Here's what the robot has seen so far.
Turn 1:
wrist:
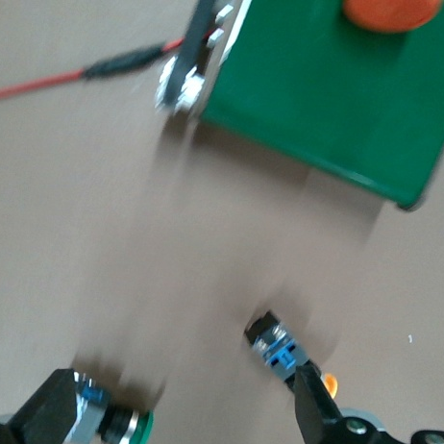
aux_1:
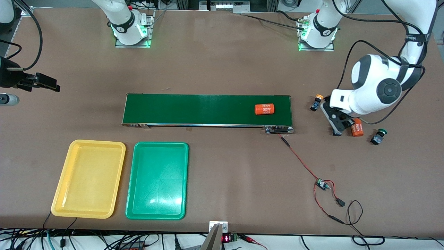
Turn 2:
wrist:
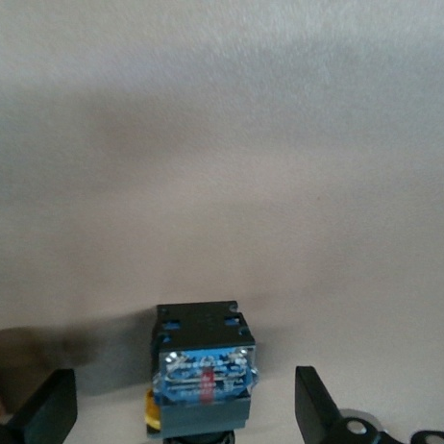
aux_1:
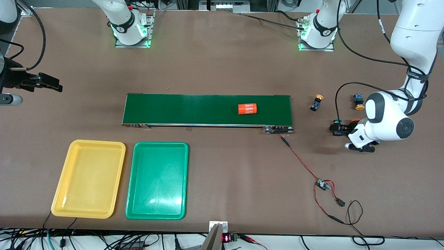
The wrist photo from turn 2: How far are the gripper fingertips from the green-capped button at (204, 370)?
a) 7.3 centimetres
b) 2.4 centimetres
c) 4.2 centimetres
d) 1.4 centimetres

c)

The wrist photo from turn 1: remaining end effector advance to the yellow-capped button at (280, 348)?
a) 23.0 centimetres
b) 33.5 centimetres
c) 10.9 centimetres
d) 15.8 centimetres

c)

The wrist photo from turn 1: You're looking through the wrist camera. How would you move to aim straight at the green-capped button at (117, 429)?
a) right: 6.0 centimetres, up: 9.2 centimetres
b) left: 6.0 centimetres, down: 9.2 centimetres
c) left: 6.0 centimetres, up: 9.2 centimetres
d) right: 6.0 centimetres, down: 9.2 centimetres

b)

